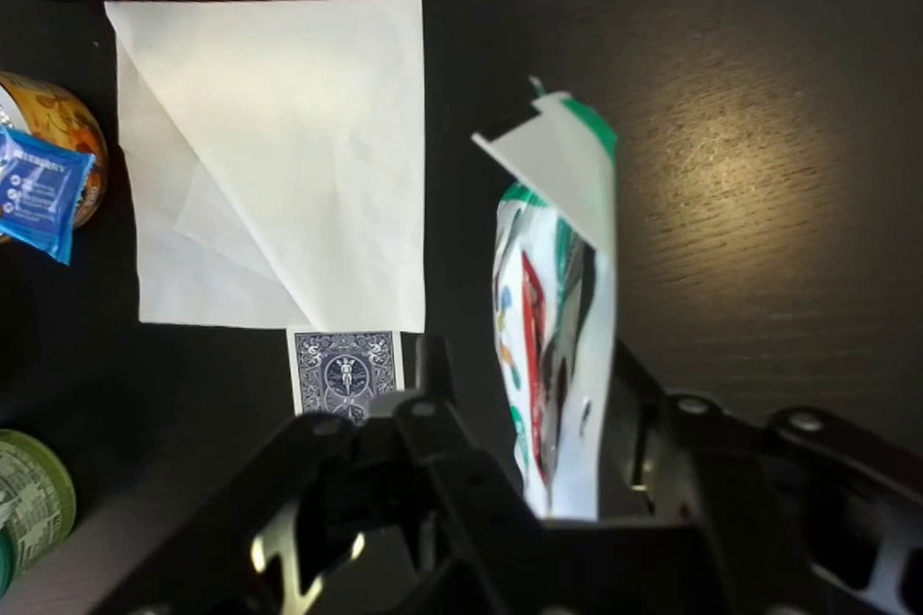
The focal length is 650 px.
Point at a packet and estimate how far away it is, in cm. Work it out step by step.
Position in the image: (15, 178)
Opposite edges: (3, 232), (33, 138)
Size in the image = √((33 − 3)² + (232 − 138)²) = 99 px
Actual size ≈ 4.4 cm
Distance = focal length × actual size ÷ size in the image = 650 × 4.4 ÷ 99 = 28.9 cm
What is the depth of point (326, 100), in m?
0.328
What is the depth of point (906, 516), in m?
0.099
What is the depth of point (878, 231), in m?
0.305
